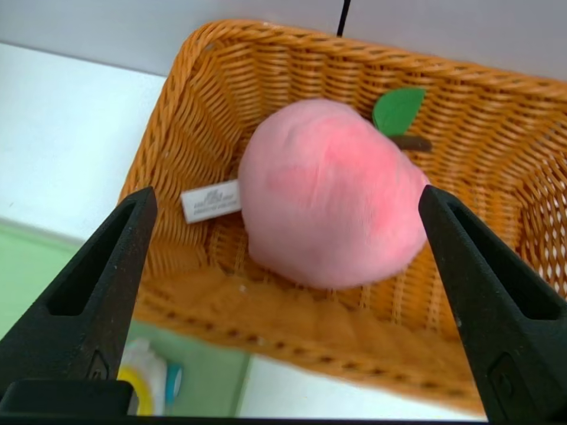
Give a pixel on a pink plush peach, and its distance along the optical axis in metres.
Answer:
(327, 195), 0.209 metres

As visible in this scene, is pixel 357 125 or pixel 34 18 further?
pixel 34 18

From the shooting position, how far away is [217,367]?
271 millimetres

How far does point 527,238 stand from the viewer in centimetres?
28.9

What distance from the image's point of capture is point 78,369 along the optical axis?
6.4 centimetres

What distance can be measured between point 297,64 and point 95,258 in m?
0.217

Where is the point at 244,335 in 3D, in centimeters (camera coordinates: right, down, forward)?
(-2.0, 6.3, 19.4)

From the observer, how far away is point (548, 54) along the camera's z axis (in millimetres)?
235

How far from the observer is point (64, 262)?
0.947 feet

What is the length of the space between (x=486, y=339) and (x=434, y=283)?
20.9cm

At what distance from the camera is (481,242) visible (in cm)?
10.1

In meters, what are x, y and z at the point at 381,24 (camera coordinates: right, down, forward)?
(0.059, -0.115, 0.239)

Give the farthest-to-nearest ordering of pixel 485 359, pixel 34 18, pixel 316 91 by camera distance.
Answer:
1. pixel 34 18
2. pixel 316 91
3. pixel 485 359

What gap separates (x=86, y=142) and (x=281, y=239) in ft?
0.717

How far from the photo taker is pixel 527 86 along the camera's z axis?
9.63 inches

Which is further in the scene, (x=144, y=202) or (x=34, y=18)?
(x=34, y=18)

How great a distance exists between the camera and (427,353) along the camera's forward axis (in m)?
0.225

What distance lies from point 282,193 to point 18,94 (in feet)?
0.976
